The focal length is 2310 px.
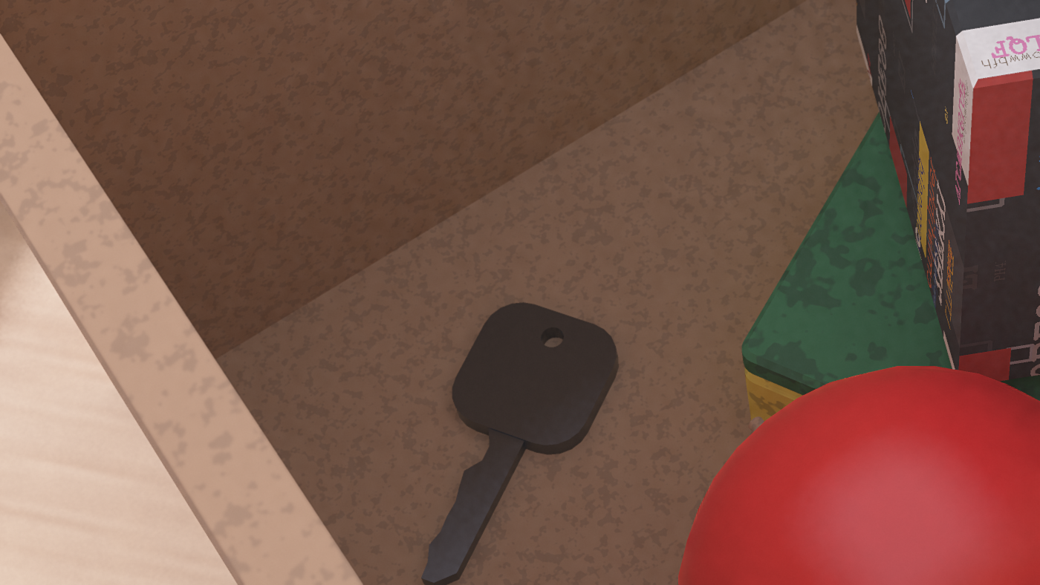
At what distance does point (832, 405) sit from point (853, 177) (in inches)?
2.92

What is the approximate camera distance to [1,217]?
442 mm

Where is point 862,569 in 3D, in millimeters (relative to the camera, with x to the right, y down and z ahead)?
(44, 36, 299)

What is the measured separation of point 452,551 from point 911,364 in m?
0.082

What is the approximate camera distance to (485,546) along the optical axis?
387mm

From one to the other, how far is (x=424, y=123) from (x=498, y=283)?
0.111 feet

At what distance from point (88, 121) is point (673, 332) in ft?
0.363

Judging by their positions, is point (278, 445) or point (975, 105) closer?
point (975, 105)

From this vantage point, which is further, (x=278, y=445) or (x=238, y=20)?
(x=278, y=445)

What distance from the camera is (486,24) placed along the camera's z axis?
38.9 centimetres

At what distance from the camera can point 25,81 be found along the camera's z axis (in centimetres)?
23.6

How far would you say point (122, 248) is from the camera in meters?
0.224

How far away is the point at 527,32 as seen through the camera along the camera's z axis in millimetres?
397

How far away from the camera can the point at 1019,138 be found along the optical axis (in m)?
0.305

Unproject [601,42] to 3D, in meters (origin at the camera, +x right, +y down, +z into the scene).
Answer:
(0.014, -0.044, 0.410)

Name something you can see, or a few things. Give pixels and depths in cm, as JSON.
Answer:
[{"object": "key", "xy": [519, 412], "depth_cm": 39.6}]

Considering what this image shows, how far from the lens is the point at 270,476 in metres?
0.208

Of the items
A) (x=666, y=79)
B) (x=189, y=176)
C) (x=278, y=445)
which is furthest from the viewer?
(x=666, y=79)
